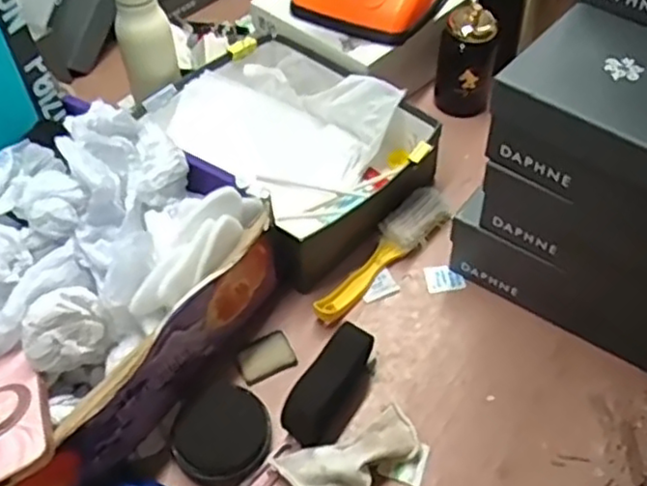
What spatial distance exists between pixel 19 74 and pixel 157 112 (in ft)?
0.653

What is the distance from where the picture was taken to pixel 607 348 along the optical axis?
0.749m

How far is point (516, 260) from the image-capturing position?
2.436 feet

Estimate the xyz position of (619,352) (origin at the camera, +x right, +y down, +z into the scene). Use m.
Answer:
(0.322, 0.119, 0.742)

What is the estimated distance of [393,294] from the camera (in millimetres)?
812

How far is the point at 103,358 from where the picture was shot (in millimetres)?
656

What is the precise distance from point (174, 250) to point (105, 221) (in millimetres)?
80

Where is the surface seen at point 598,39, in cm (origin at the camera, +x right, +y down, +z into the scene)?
(25.1, -18.6, 62.5)

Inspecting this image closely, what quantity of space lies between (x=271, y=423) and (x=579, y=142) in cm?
40.3

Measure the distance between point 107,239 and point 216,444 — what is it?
22.0cm

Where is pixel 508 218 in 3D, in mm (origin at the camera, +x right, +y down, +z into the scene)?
(189, -25, 705)

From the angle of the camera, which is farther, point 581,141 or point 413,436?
point 413,436

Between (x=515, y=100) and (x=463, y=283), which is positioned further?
(x=463, y=283)

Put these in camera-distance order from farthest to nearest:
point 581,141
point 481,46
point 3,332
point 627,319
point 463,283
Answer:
point 481,46 > point 463,283 > point 627,319 > point 3,332 > point 581,141

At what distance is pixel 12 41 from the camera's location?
0.729 metres

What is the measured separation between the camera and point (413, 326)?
0.783 m

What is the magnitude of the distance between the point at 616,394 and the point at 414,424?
21.6cm

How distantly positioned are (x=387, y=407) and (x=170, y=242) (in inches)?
10.78

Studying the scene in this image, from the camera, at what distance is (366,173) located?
0.920m

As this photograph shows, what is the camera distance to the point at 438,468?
0.687 meters

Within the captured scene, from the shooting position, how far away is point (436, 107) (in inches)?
39.31

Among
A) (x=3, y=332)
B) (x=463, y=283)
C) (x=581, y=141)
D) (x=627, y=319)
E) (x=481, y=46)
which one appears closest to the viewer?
(x=581, y=141)
